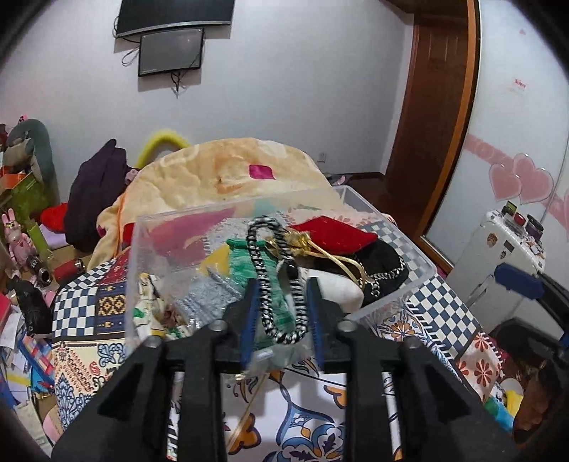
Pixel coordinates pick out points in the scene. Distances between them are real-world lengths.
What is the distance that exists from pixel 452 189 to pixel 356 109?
44.10 inches

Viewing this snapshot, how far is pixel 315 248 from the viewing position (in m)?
0.16

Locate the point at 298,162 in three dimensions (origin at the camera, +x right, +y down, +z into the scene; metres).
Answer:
(0.053, -0.257, 0.813)

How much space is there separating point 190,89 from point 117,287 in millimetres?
1359

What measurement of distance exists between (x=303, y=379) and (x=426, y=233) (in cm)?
150.2

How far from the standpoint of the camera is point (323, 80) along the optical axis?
1395 millimetres

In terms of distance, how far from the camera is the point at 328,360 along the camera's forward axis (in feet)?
0.21

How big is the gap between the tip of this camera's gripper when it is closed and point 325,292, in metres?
0.03

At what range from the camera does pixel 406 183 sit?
197.2 cm

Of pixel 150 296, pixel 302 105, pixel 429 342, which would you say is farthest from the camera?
pixel 302 105

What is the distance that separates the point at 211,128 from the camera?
1309mm

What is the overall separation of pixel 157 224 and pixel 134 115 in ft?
4.44

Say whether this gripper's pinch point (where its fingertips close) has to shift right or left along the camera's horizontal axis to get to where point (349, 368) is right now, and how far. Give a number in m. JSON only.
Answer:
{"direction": "right", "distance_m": 0.022}

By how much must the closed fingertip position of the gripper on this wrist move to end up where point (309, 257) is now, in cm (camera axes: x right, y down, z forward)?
(2.0, -1.3, 4.0)

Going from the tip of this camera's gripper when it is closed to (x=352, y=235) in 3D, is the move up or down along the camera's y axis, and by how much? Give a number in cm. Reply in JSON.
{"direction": "up", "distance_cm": 3.0}

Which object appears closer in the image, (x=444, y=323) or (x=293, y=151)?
(x=444, y=323)

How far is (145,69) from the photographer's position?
2.659ft

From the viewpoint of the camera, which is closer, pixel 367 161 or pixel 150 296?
pixel 150 296

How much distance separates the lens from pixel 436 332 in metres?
0.19

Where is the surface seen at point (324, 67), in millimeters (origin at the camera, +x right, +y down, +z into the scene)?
(308, -1250, 1328)

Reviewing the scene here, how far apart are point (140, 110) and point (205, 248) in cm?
135.9

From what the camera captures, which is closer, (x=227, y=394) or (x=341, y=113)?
(x=227, y=394)

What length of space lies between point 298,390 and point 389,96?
2392mm

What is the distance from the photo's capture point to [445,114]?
52.39 inches

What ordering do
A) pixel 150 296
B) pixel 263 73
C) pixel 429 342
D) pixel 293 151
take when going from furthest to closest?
pixel 263 73
pixel 293 151
pixel 429 342
pixel 150 296

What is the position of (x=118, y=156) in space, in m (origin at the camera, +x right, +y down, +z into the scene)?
(-0.649, -0.286, 0.637)

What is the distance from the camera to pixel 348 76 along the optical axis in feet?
4.75
